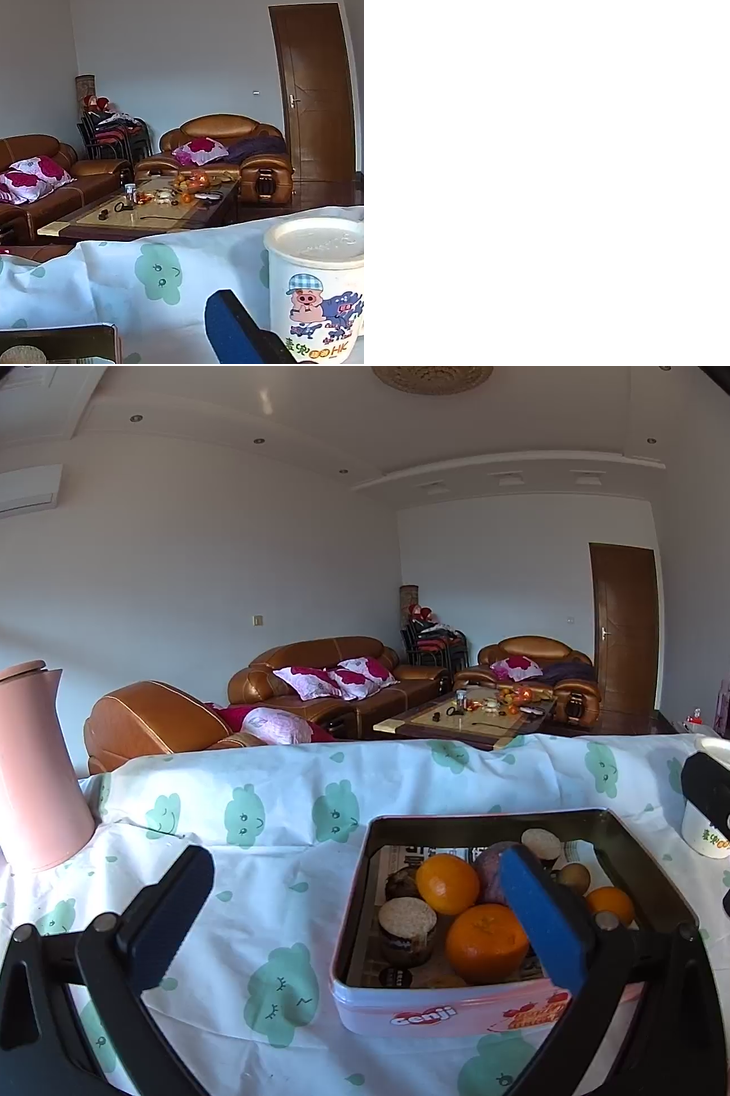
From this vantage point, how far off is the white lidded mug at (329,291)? 0.22 m
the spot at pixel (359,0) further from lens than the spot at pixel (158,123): Nope
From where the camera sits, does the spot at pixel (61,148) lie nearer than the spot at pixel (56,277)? Nope
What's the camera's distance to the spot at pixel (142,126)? 4.46 m
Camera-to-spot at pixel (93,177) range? 3.38 m
